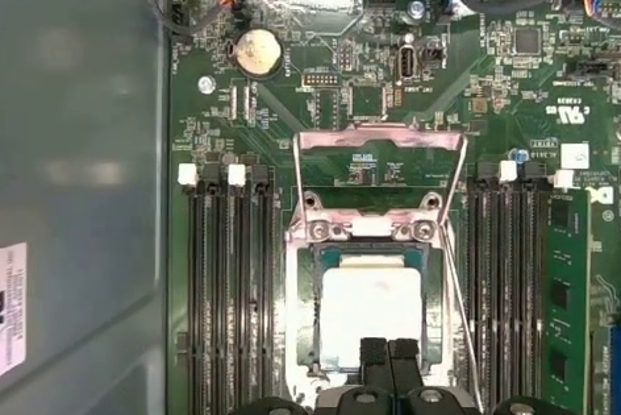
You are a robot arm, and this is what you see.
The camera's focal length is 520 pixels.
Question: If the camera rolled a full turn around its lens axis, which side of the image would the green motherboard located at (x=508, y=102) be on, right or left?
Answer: Right

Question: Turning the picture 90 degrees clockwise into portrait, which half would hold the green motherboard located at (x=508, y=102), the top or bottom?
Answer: Bottom

